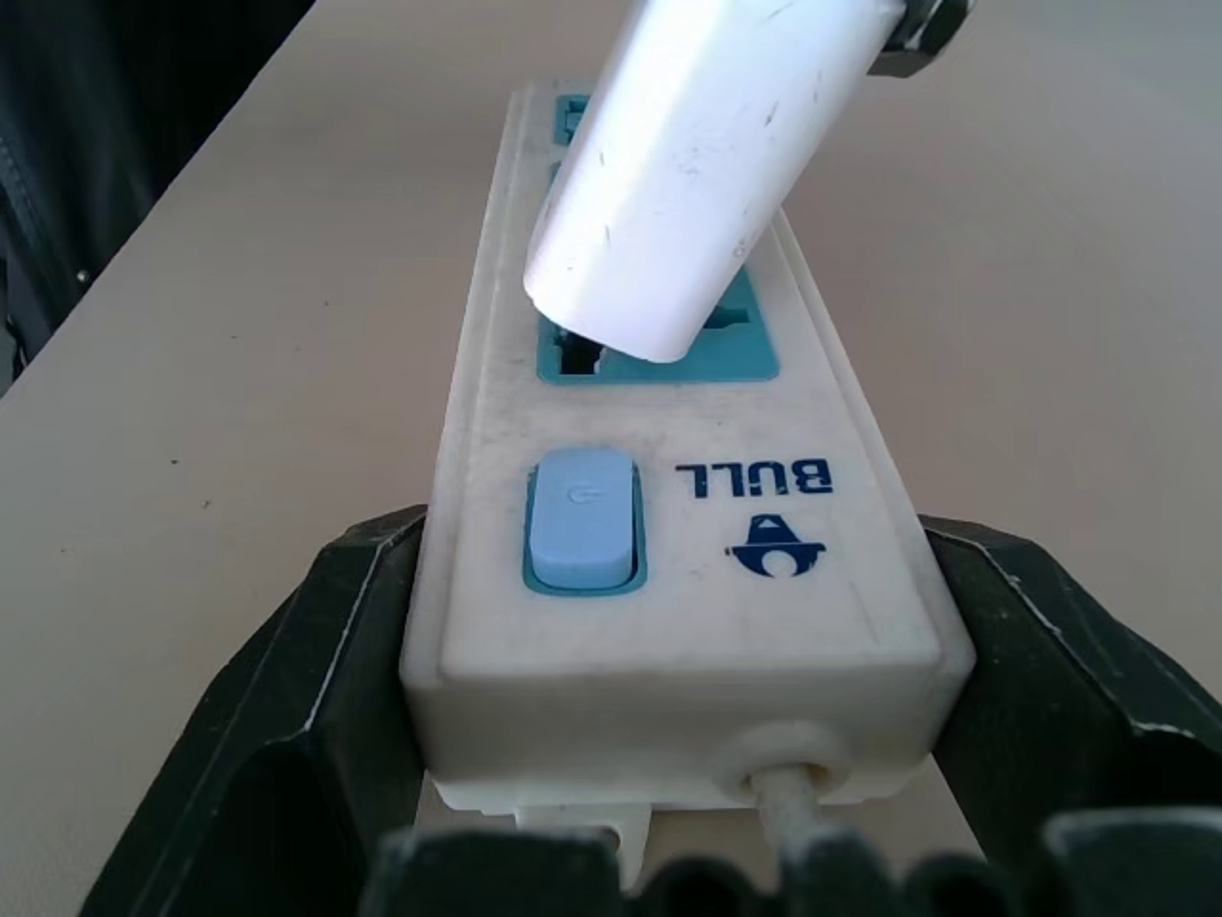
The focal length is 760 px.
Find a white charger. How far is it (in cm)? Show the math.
Position in the image: (692, 174)
Edge pixels: (619, 41), (791, 186)
Span in pixels = √((791 - 619)² + (186 - 41)²) = 225 px
Physical span ≈ 2.4 cm
Distance from the camera = focal length × physical span / span in pixels = 760 × 2.4 / 225 = 8.1 cm
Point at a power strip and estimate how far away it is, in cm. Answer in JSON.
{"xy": [671, 591], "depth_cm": 7.6}
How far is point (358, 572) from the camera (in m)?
0.07
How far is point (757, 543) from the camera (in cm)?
8.0
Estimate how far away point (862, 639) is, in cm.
7.1
